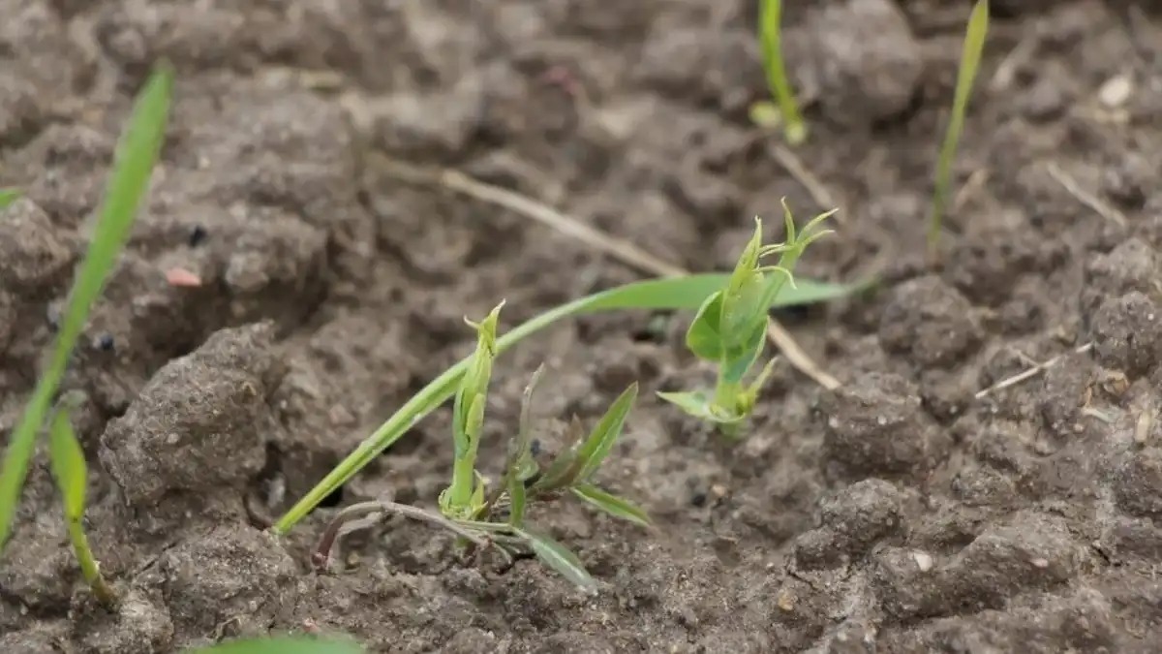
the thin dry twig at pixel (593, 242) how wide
0.3 centimetres.

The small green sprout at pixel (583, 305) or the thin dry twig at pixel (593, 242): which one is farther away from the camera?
The thin dry twig.

